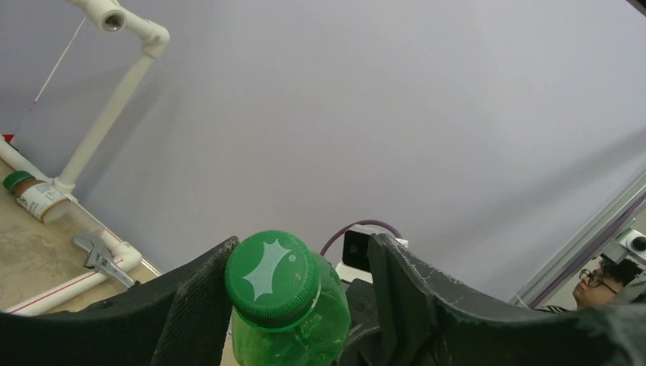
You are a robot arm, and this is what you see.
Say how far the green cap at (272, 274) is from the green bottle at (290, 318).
1.5 centimetres or so.
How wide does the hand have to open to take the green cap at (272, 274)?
3.1 centimetres
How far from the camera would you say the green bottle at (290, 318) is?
Estimated at 10.5 centimetres.
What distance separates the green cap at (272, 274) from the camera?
It's 10.7 centimetres away.
